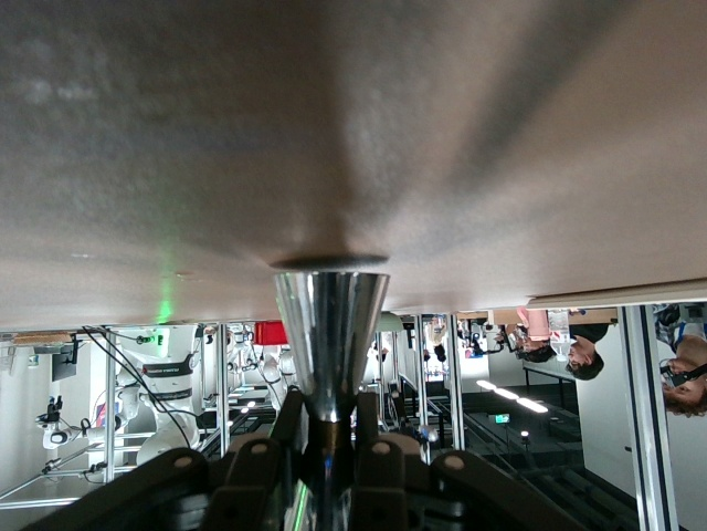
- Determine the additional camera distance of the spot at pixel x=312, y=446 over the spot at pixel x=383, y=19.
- Around 0.099 m, I think.
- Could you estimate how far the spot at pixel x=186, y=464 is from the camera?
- The camera is 0.109 m from the spot at pixel x=186, y=464.
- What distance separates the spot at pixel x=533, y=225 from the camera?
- Close to 0.101 m.
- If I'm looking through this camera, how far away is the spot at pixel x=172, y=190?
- Estimated at 0.066 m.
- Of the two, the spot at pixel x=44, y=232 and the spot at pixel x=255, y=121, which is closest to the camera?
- The spot at pixel x=255, y=121, I think.
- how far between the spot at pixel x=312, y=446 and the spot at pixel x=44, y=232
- Around 0.091 m, point to point.
